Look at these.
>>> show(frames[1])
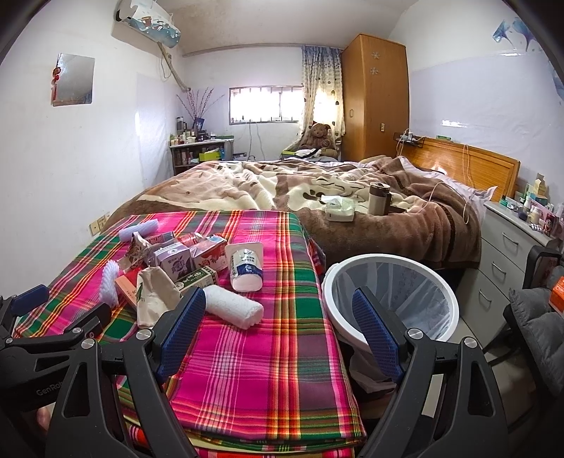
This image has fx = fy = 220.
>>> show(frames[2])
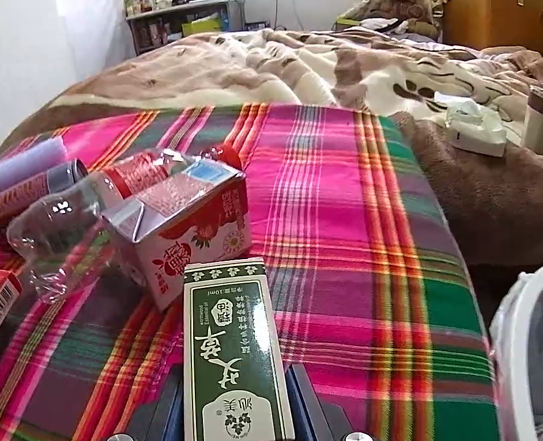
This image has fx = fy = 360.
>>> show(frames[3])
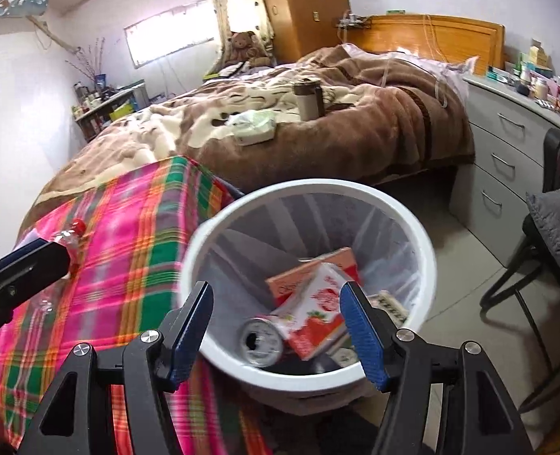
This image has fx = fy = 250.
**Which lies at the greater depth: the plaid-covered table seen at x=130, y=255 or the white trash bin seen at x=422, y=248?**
I'd go with the plaid-covered table.

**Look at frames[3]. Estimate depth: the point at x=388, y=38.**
Close to 115.5 cm.

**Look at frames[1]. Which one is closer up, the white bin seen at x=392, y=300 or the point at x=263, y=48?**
The white bin seen at x=392, y=300, it seems.

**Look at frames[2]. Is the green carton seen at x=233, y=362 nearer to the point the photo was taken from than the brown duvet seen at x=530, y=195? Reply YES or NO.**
YES.

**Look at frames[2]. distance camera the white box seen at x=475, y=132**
I'd estimate 47.6 cm.

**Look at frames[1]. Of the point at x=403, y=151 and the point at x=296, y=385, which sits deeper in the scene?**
The point at x=403, y=151 is further away.

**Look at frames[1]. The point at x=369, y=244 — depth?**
The point at x=369, y=244 sits about 68.1 cm away.

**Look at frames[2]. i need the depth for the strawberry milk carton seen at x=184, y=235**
Roughly 16.9 cm.

